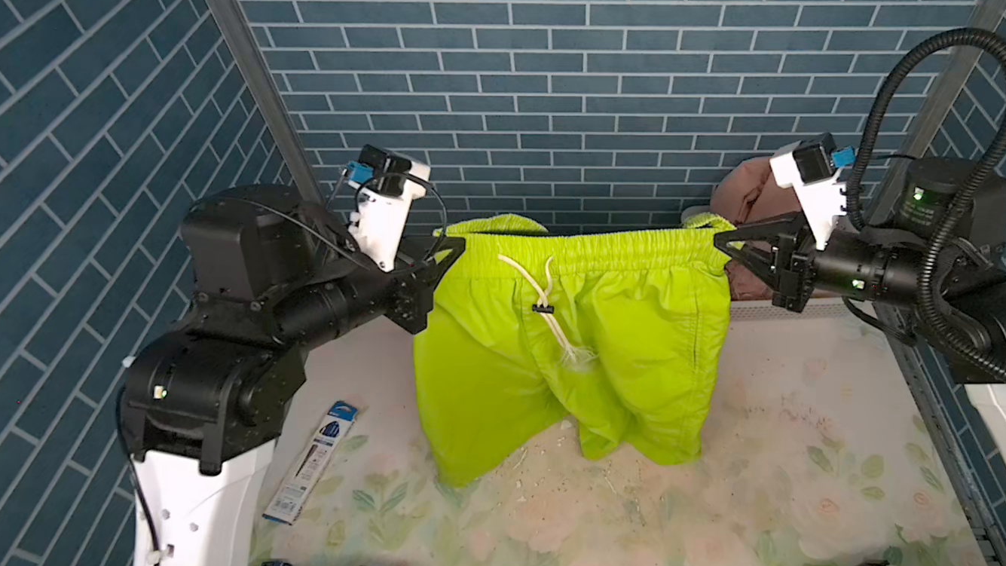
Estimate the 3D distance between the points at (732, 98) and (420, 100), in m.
0.57
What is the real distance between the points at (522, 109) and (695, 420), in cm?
64.8
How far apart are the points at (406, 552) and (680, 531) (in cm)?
41.4
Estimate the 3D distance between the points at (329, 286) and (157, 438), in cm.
14.4
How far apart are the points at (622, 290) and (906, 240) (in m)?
0.27
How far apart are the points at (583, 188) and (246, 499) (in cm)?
92.7
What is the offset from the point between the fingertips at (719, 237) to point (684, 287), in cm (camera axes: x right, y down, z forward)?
-2.9, 5.1, 3.5
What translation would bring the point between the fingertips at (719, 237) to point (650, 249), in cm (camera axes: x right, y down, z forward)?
-7.0, 1.2, 0.0
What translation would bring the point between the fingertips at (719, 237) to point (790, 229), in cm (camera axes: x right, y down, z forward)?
4.8, -0.2, -6.7
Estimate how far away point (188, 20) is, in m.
0.84
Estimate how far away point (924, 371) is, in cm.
107.8
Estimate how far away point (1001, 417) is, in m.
0.41
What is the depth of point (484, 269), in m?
0.56
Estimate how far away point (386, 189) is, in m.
0.42
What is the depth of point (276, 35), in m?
0.94
